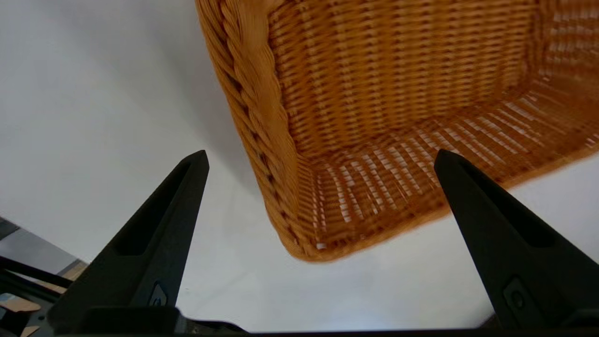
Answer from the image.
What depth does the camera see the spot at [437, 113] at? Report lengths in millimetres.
~263 millimetres
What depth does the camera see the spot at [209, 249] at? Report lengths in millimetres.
~287 millimetres
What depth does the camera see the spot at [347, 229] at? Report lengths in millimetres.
~211 millimetres
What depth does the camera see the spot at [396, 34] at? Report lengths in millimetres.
~218 millimetres
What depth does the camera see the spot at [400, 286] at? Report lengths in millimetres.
~413 millimetres
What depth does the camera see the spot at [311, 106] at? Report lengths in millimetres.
~226 millimetres
